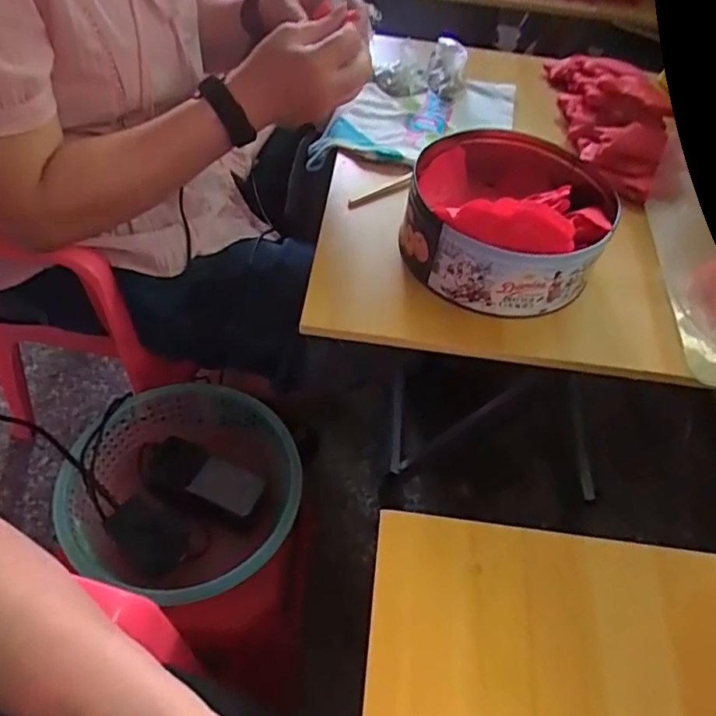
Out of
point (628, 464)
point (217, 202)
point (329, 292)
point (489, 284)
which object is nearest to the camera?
point (489, 284)

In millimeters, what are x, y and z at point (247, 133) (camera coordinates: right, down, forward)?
(-107, -217, 586)

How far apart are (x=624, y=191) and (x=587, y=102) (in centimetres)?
16.3

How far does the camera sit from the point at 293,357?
75.7 cm

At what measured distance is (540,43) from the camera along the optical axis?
1437 millimetres

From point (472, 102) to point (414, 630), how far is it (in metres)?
0.65

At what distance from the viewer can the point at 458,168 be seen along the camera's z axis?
0.63 metres

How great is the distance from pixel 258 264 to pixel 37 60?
0.29 meters

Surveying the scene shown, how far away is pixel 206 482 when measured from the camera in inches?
25.84

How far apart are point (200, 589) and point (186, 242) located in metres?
0.36

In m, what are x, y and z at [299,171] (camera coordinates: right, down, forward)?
(-0.077, -0.243, 0.790)

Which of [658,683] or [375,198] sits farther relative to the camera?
[375,198]

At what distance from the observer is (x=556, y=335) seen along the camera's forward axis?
57.5cm

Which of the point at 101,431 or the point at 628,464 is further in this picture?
the point at 628,464

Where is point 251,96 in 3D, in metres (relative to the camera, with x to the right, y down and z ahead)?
(-0.101, -0.248, 0.574)

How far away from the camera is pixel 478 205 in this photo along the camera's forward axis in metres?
0.48

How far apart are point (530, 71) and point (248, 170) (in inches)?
16.97

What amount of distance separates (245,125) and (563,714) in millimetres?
548

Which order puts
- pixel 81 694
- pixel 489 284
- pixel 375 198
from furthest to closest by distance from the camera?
pixel 375 198, pixel 489 284, pixel 81 694

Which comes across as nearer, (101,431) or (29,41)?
(29,41)

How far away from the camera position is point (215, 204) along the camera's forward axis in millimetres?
715

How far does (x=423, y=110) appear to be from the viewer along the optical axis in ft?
2.54

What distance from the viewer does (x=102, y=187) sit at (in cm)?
56.9
